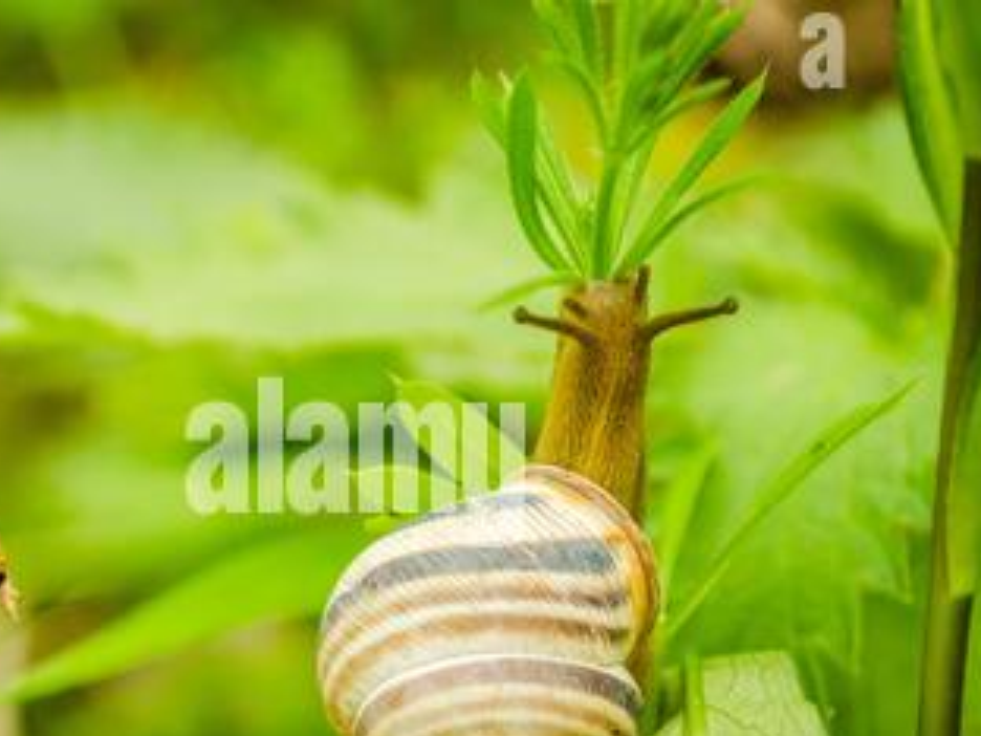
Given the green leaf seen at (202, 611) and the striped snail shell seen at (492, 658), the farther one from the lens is the green leaf.
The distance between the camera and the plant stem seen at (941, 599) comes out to 0.157 meters.
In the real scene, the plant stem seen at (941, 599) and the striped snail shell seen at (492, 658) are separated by 0.028 meters, point to point.
